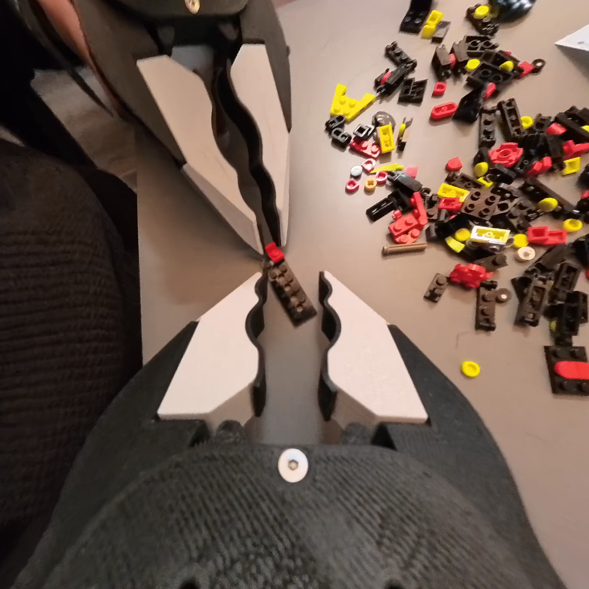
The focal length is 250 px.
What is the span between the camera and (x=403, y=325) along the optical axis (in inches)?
5.77

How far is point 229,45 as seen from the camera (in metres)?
0.12

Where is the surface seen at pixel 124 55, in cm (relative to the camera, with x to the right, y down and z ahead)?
(-7.0, -9.8, 10.1)

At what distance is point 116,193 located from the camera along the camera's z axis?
22.2cm

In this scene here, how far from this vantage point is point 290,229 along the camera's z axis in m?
0.17

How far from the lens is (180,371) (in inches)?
2.91

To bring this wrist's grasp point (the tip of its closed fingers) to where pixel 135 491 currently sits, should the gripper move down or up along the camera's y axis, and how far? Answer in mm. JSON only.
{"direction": "down", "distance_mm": 51}

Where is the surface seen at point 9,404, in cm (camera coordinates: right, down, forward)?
(-13.4, 5.2, 11.6)

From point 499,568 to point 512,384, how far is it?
0.12 meters

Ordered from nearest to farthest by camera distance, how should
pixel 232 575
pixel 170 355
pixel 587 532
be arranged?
pixel 232 575 < pixel 170 355 < pixel 587 532

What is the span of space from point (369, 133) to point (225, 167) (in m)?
0.11

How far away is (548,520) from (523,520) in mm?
122

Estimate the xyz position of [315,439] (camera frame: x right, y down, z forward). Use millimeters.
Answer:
(12, 83, 141)

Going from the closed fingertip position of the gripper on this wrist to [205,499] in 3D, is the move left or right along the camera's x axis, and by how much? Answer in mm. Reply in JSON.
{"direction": "left", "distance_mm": 16}

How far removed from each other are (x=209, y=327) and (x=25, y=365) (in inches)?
4.30

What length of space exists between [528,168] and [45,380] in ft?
0.96

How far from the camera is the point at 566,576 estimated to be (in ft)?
0.36

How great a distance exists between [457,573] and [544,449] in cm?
13.4

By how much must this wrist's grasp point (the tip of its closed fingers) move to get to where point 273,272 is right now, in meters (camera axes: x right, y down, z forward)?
(-0.014, 0.000, 0.012)

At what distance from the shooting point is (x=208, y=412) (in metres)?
0.06

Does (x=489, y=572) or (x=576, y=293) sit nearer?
(x=489, y=572)

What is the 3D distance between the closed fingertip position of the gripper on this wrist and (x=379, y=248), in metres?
0.06

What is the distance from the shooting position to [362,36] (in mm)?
198

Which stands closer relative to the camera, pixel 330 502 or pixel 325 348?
pixel 330 502

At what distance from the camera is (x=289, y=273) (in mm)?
163

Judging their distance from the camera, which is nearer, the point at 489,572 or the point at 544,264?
the point at 489,572

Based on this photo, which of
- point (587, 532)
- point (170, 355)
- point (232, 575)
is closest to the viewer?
point (232, 575)
